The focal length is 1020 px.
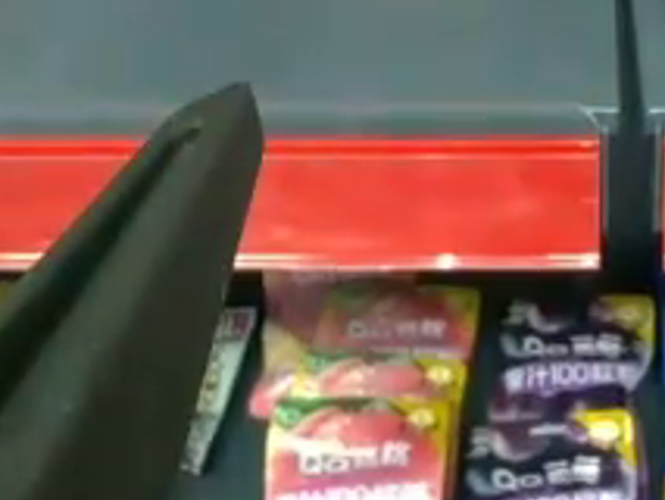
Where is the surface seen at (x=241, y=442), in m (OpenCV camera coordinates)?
(-0.055, 0.126, 0.727)

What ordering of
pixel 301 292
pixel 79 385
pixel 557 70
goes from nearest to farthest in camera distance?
pixel 79 385 < pixel 557 70 < pixel 301 292

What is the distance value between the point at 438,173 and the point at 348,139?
0.03 metres

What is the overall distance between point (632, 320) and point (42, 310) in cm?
63.5

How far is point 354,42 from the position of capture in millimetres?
323

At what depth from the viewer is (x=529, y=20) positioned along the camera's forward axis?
1.046ft

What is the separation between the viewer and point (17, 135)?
1.062ft

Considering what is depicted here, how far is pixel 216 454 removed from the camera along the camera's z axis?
72.8 centimetres

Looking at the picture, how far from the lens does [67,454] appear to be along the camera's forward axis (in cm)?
8.5

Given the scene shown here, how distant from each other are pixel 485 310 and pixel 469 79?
1.459 ft

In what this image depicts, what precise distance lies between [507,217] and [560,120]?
31 mm

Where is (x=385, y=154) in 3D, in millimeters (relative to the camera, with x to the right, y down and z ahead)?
(15, -26, 288)

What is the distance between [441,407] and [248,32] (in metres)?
0.39

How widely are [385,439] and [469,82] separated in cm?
40.4

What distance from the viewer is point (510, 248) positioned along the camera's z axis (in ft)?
0.96

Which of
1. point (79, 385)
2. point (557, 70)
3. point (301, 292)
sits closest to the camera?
point (79, 385)

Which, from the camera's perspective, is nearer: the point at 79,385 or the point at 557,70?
the point at 79,385

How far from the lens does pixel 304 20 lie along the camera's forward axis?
0.34 metres

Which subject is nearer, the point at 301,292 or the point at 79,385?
the point at 79,385

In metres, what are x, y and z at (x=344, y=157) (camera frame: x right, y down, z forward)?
(0.004, -0.026, 0.291)

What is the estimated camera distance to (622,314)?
0.69 meters

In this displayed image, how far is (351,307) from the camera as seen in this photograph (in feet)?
2.41
